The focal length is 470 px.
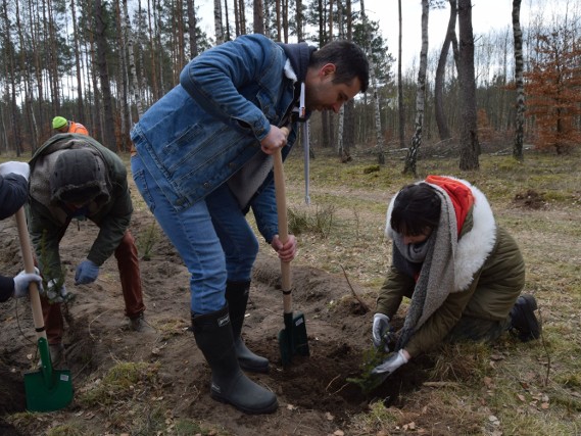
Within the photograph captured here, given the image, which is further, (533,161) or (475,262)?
(533,161)

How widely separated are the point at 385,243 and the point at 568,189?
18.7 feet

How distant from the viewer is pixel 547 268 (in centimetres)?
466

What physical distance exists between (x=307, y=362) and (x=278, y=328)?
0.78 metres

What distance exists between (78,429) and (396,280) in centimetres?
201

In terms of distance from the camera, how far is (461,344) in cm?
279

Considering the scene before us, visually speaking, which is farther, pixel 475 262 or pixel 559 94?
pixel 559 94

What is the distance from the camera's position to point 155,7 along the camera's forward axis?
97.9 ft

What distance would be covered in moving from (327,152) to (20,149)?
79.3ft

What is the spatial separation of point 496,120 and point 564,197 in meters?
35.8

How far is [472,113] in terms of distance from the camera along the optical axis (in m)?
11.7

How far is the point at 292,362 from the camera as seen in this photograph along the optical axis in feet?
9.71

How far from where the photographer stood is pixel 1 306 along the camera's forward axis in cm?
453

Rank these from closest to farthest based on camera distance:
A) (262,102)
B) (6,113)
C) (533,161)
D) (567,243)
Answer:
(262,102) < (567,243) < (533,161) < (6,113)

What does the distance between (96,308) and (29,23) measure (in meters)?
32.5

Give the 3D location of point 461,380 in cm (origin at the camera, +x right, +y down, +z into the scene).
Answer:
(95, 90, 258)

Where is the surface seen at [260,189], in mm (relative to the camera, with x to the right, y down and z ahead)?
(-176, -170, 2779)

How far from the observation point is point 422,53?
13.0 m

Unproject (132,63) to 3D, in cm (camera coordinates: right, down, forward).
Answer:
(-618, -602, 1828)

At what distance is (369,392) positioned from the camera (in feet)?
8.70

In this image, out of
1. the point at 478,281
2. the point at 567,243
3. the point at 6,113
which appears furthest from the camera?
the point at 6,113

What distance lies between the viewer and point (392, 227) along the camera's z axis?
2.55 meters
